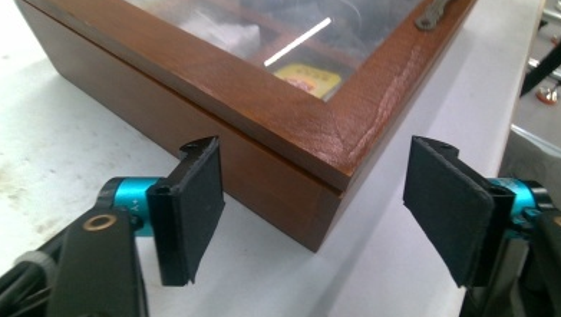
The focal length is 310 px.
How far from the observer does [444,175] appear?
0.09m

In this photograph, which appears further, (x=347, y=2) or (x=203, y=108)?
(x=347, y=2)

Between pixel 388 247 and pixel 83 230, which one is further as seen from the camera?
pixel 388 247

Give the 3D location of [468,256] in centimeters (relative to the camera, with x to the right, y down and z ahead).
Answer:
(4.6, 2.4, 7.5)

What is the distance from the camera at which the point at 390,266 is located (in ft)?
0.46

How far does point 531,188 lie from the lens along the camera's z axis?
0.07m

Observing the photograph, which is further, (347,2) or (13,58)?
(13,58)

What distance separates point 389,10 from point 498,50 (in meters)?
0.14

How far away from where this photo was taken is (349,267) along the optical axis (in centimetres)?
13.7

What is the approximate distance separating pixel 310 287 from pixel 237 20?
130mm

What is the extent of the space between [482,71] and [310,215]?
20.9cm

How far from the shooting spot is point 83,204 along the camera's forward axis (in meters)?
0.14

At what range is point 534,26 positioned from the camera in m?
0.29

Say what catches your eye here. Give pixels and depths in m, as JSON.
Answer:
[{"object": "wooden box", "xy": [284, 119], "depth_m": 0.101}]

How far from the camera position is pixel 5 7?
235mm

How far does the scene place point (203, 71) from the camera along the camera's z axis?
11.4cm

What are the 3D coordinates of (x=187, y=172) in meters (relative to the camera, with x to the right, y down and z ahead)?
(-0.023, 0.004, 0.078)

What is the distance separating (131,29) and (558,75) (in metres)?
1.62
